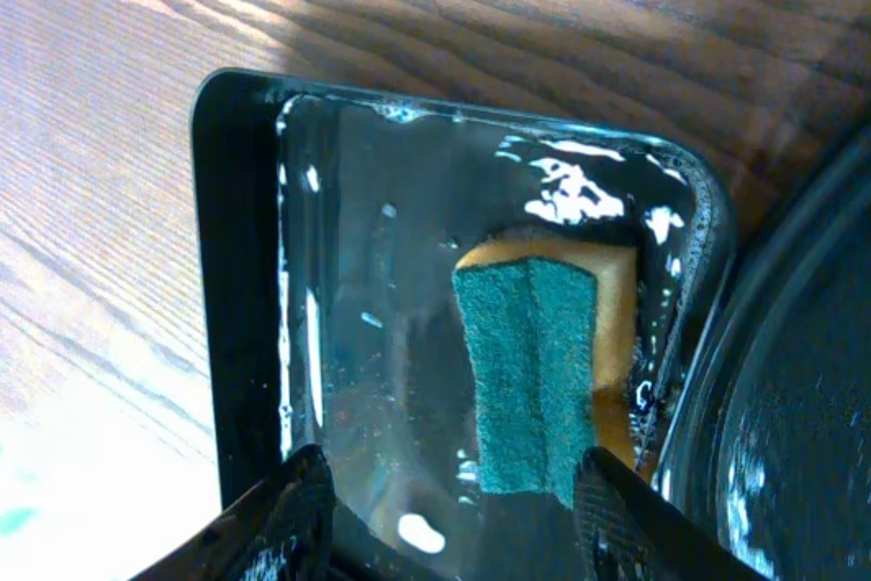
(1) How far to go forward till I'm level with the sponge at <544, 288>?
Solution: 7.3 centimetres or so.
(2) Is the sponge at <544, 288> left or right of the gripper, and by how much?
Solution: From here, 2.8 centimetres right.
